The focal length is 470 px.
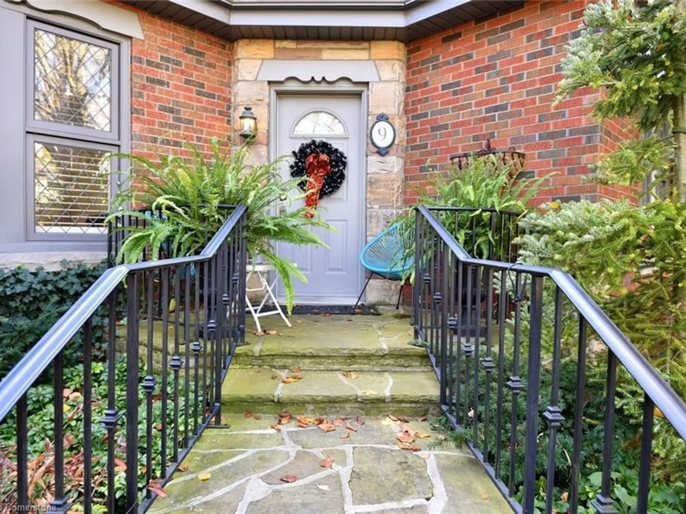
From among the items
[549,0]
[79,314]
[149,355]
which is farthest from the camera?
[549,0]

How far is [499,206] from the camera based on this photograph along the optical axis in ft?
10.0

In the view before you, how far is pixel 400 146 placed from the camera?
4.40m

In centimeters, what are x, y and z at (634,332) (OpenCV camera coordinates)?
(125, 32, 204)

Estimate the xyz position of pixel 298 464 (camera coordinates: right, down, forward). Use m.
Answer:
(-0.18, 0.83, 1.88)

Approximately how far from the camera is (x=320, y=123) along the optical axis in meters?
4.47

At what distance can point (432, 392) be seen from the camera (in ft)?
7.72

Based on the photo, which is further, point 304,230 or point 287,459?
point 304,230

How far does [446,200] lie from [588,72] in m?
1.53

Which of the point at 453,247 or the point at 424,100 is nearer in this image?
the point at 453,247

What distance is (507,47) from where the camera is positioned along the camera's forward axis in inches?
151

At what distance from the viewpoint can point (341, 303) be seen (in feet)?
14.6

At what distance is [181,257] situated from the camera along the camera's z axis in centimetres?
170

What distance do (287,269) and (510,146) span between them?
217cm

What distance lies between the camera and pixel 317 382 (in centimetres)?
245

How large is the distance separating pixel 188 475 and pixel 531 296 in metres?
1.39

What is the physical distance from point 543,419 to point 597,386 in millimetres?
322

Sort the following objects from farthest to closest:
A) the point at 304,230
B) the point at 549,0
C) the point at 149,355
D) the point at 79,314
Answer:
1. the point at 549,0
2. the point at 304,230
3. the point at 149,355
4. the point at 79,314

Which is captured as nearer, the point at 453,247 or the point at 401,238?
the point at 453,247

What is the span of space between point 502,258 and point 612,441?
87.5 inches

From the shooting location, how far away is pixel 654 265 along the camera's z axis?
1.96 m

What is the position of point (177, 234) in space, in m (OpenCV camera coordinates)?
(-0.94, -0.13, 2.66)

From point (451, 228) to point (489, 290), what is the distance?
1475 mm
